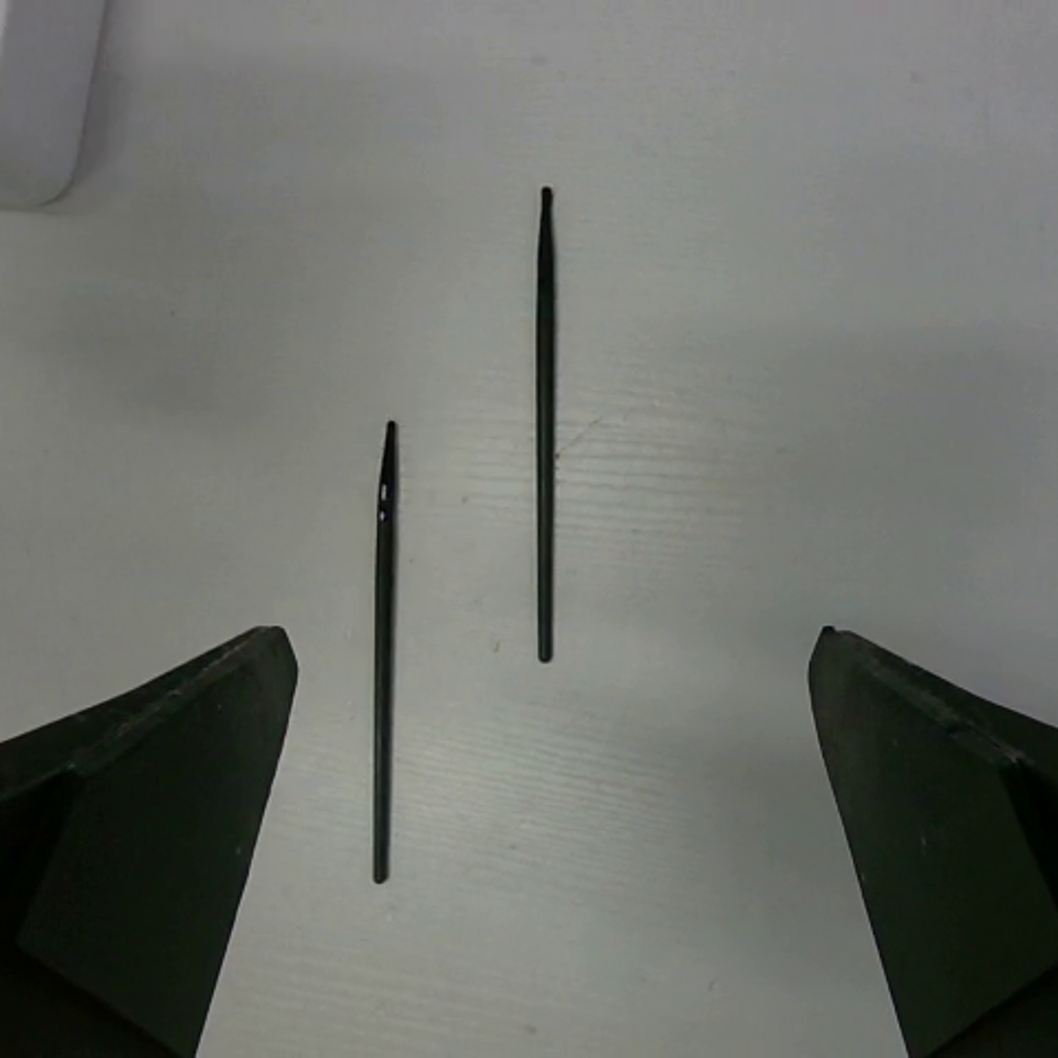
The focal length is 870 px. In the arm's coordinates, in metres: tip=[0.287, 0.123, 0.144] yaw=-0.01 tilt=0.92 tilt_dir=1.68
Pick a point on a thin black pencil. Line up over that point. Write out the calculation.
Thin black pencil: pixel (384, 638)
Going straight down, the gripper lands at: (623, 612)
Offset right in the image ≈ -0.082 m
Offset up in the image ≈ -0.009 m
Image right, in the arm's axes = (cos(yaw), sin(yaw)) = (cos(-0.01), sin(-0.01)) = (1.000, -0.010)
Image up, in the arm's axes = (-sin(yaw), cos(yaw)) = (0.010, 1.000)
Move = offset right · image right + offset up · image up = -0.082 · (1.000, -0.010) + (-0.009) · (0.010, 1.000) = (-0.082, -0.008) m
Target = tip + move = (0.287, 0.123) + (-0.082, -0.008) = (0.205, 0.115) m
Distance to move = √((-0.082)² + (-0.008)²) = 0.082 m
Lined up already (within 0.02 m)? 0.082 ≥ 0.02, so no
